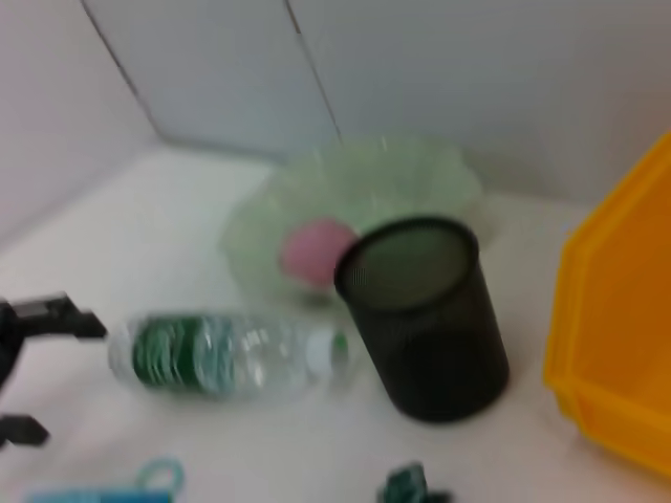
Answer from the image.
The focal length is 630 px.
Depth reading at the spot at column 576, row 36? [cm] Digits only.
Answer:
41.2
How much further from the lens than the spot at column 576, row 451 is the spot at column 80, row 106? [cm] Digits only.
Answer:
51.0
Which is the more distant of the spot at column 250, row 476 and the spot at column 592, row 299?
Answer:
spot at column 250, row 476
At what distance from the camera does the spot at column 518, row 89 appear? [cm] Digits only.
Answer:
46.7
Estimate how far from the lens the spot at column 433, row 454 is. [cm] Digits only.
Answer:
36.8
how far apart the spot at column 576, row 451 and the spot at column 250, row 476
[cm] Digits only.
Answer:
19.4
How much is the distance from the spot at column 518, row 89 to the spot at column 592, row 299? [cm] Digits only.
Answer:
21.8
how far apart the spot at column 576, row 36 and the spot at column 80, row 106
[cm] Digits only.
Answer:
66.6
